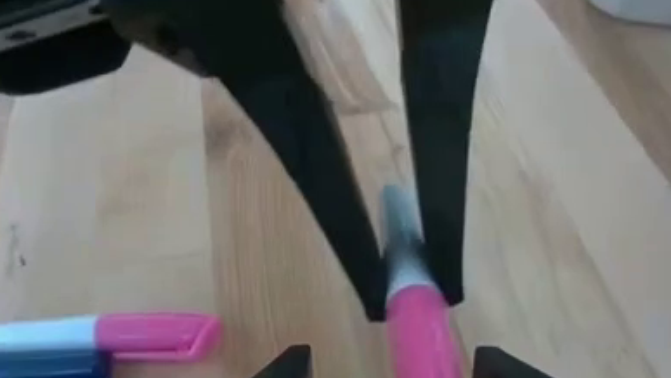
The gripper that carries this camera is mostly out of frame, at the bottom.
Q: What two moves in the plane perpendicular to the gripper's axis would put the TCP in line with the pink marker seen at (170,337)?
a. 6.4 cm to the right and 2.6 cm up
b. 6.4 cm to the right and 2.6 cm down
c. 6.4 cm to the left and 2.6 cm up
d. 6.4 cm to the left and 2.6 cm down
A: d.
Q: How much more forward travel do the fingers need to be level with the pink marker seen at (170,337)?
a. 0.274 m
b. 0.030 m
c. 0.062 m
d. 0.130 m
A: c.
